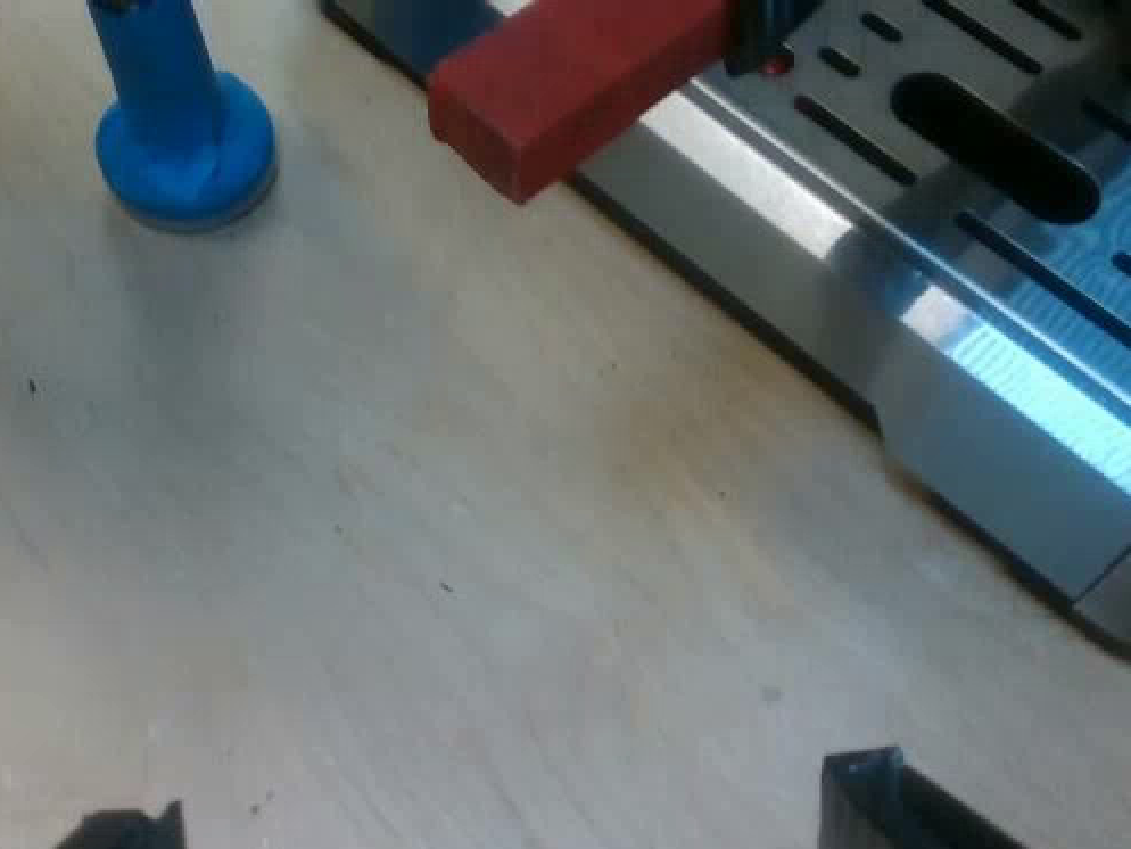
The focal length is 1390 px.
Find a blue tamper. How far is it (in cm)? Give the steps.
Position in the image: (183, 126)
Edges: (101, 118), (264, 108)
Apparent size = sqrt((264 - 101)^2 + (118 - 108)^2) = 163 px
True size ≈ 4.7 cm
Depth = focal length * true size / apparent size = 1390 * 4.7 / 163 = 40.1 cm
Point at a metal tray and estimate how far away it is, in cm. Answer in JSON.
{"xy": [961, 342], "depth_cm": 31.8}
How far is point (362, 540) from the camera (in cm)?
36.6
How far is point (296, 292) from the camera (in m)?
0.40
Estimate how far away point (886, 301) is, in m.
0.33
